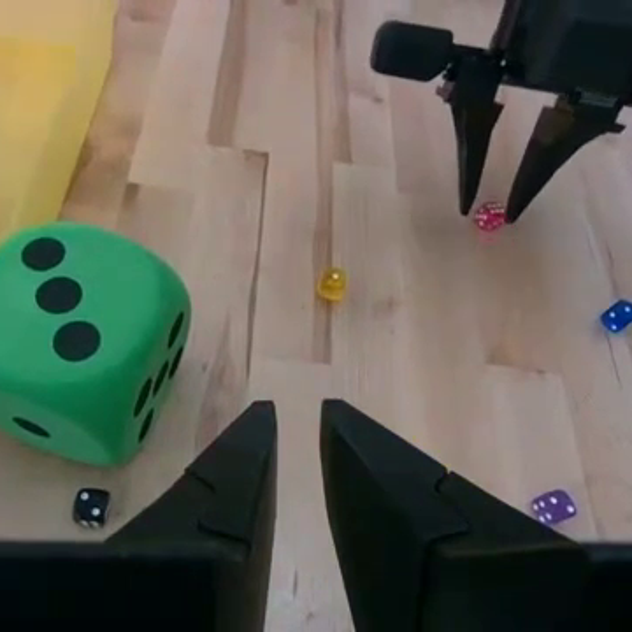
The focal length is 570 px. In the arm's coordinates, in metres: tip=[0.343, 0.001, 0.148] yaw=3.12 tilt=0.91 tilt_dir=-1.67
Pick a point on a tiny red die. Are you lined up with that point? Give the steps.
Tiny red die: at (490, 216)
Going straight down, the gripper lands at: (235, 559)
Offset right in the picture: about 0.162 m
Offset up in the picture: about 0.208 m
Picture right, in the arm's axes = (cos(yaw), sin(yaw)) = (cos(3.12), sin(3.12)) = (-1.000, 0.022)
Picture up, in the arm's axes = (-sin(yaw), cos(yaw)) = (-0.022, -1.000)
Move = offset right * picture right + offset up * picture up = 0.162 * (-1.000, 0.022) + 0.208 * (-0.022, -1.000) = (-0.167, -0.204) m
Target = tip + move = (0.343, 0.001) + (-0.167, -0.204) = (0.176, -0.203) m
Length of the move = sqrt((-0.167)^2 + (-0.204)^2) = 0.264 m
Lined up (within 0.02 m)? 0.264 >= 0.02, so no
